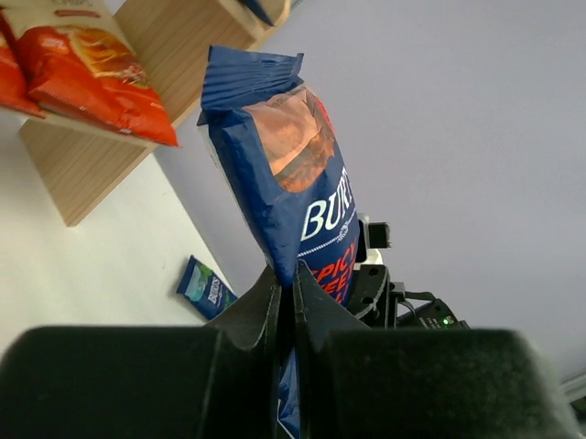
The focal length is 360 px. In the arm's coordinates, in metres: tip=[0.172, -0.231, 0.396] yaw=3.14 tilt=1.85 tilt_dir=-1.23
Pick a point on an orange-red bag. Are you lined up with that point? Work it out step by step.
Orange-red bag: at (84, 73)
Where the gripper would land if it went straight down: (289, 269)
Offset right in the image ≈ -0.190 m
Offset up in the image ≈ 0.271 m
Image right, in the arm's axes = (cos(yaw), sin(yaw)) = (cos(3.14), sin(3.14)) = (-1.000, 0.002)
Image up, in the arm's axes = (-sin(yaw), cos(yaw)) = (-0.002, -1.000)
Move = offset right · image right + offset up · image up = -0.190 · (-1.000, 0.002) + 0.271 · (-0.002, -1.000) = (0.189, -0.271) m
New position = tip + move = (0.172, -0.231) + (0.189, -0.271) = (0.361, -0.502) m
Length of the move = √(0.189² + (-0.271)²) = 0.330 m
Lined up (within 0.02 m)? 0.330 ≥ 0.02, so no
